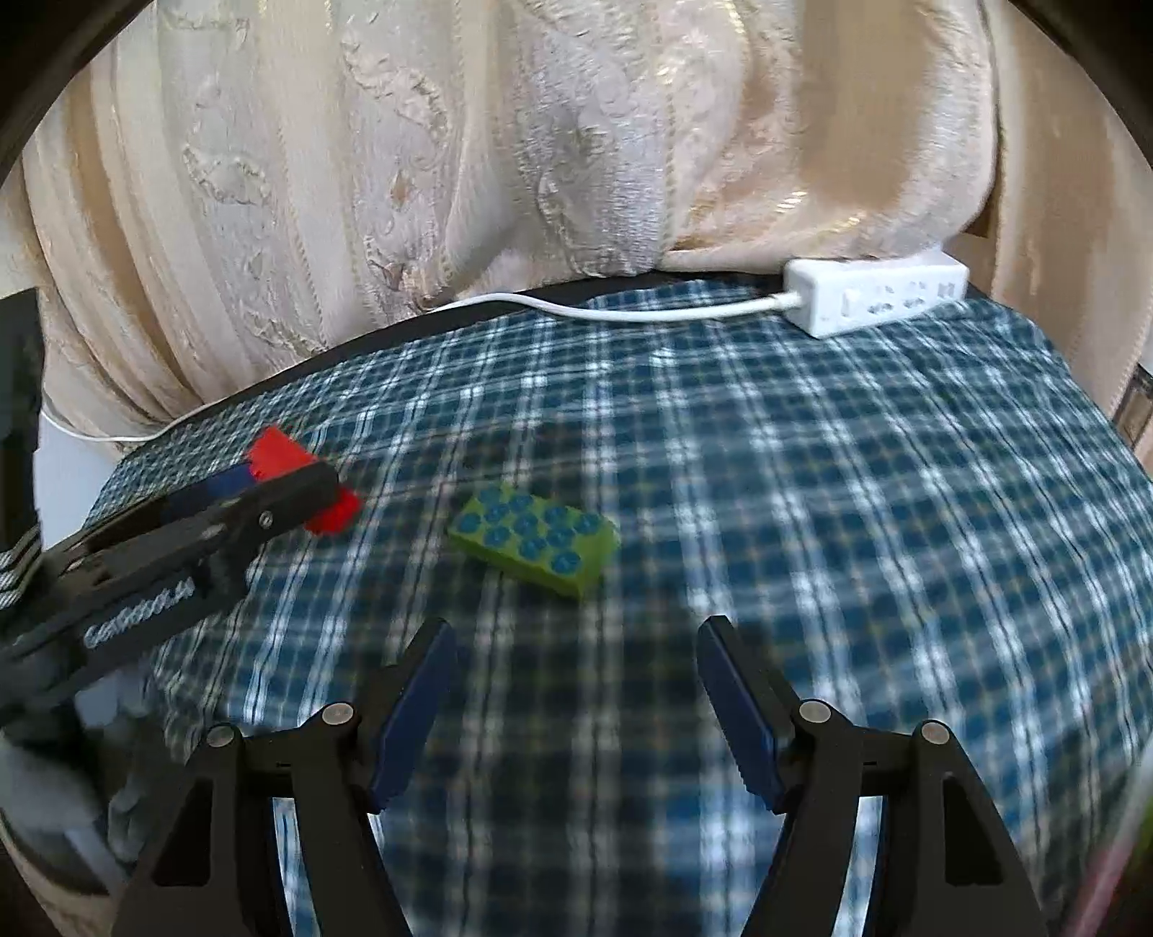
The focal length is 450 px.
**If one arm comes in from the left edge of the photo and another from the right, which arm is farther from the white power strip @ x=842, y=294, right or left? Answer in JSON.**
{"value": "left"}

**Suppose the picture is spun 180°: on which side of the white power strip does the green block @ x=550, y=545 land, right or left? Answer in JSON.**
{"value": "right"}

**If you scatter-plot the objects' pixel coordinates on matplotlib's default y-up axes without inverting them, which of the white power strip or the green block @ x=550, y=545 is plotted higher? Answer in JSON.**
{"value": "the green block"}

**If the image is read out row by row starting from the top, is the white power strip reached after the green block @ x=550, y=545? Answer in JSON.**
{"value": "no"}

